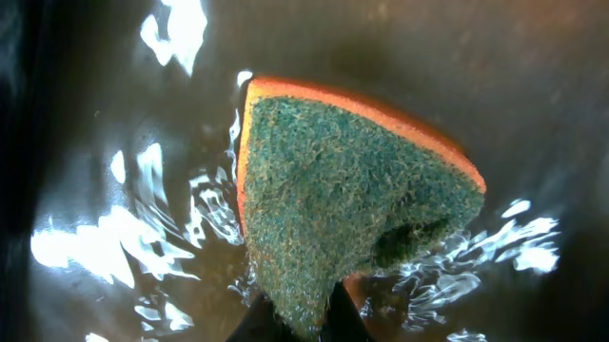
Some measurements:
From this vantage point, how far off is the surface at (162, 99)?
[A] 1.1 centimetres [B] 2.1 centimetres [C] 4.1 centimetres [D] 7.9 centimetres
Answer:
D
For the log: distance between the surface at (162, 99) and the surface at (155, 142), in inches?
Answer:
0.5 inches
